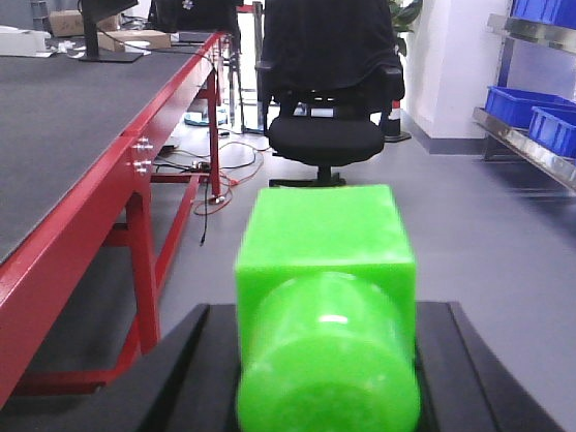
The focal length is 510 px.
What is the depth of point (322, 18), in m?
2.270
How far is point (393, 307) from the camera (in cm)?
8.7
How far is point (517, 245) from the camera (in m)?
2.198
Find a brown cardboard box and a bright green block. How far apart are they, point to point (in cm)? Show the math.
Brown cardboard box: pixel (159, 40), depth ≈ 194.5 cm
Bright green block: pixel (325, 268), depth ≈ 8.8 cm
Difference across the image ≈ 83.4 cm
Depth difference = 194.5 − 8.8 = 185.7 cm
Distance = √(difference across the image² + depth difference²) = √(83.4² + 185.7²) = 203.6 cm
